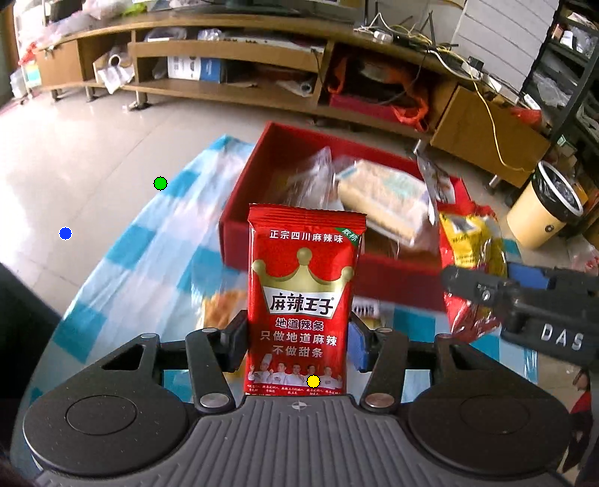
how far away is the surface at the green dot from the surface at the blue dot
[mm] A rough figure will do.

307

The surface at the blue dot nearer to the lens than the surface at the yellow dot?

no

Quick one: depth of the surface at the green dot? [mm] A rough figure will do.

688

